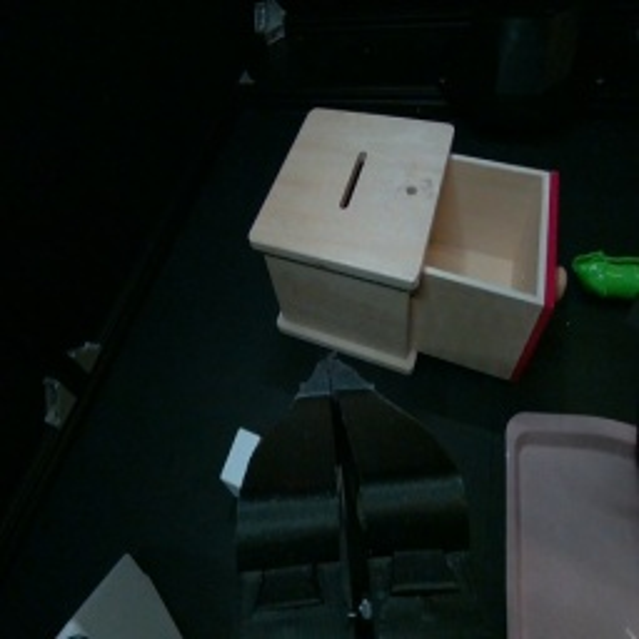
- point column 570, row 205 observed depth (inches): 17.6
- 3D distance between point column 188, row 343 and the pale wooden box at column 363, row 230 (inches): 9.6
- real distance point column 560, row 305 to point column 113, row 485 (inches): 18.4
